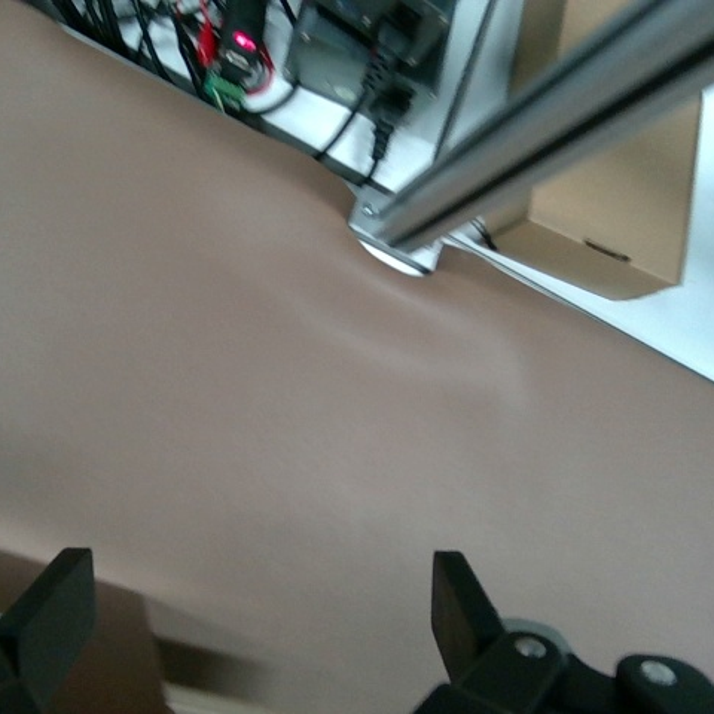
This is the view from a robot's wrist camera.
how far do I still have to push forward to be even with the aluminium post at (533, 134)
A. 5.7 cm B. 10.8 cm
B.
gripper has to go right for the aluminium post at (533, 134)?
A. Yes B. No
A.
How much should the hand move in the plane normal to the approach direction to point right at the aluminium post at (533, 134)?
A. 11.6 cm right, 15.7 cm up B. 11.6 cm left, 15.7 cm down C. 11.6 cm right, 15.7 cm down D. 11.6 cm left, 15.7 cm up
A.
